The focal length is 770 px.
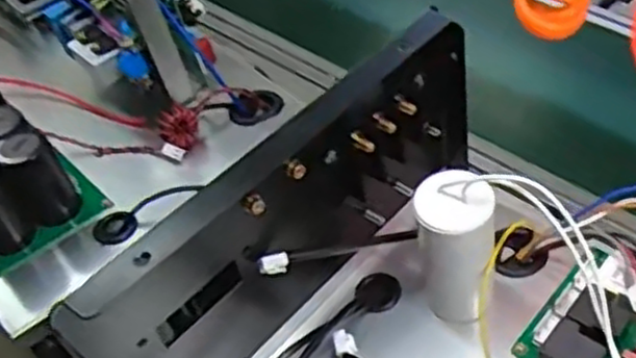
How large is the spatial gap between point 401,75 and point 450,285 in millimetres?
125

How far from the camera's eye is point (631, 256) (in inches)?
16.63

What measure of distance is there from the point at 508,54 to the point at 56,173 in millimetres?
1213

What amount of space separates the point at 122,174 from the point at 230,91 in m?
0.106

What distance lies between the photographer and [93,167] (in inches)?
24.73

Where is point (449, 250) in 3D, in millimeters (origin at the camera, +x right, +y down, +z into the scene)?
(73, 40, 426)

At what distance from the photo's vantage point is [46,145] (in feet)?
1.811

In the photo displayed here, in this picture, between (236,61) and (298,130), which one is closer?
(298,130)

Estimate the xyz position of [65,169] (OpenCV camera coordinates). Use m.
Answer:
(-0.170, -0.005, 0.575)

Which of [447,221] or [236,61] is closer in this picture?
[447,221]

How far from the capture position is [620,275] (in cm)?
42.3

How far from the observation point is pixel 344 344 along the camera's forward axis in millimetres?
457

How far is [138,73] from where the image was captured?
60.8 centimetres

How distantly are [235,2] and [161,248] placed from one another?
1174 mm

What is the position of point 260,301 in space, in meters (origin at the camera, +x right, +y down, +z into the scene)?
(-0.033, 0.074, 0.475)

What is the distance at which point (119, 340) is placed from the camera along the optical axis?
391 millimetres

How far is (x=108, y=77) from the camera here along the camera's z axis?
1.960 feet

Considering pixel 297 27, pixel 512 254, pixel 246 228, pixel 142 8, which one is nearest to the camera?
pixel 246 228

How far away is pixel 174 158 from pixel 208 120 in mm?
40

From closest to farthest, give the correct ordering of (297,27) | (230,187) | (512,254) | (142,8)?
(230,187), (512,254), (142,8), (297,27)

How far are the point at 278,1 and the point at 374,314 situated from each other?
112.0 cm

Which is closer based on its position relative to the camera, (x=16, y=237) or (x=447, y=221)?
(x=447, y=221)

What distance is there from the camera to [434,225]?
40.8 centimetres
